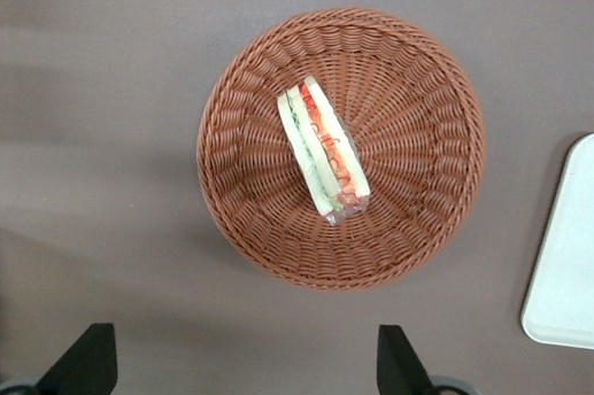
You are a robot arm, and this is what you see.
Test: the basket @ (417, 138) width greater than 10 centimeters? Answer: yep
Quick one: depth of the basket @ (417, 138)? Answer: roughly 0.490 meters
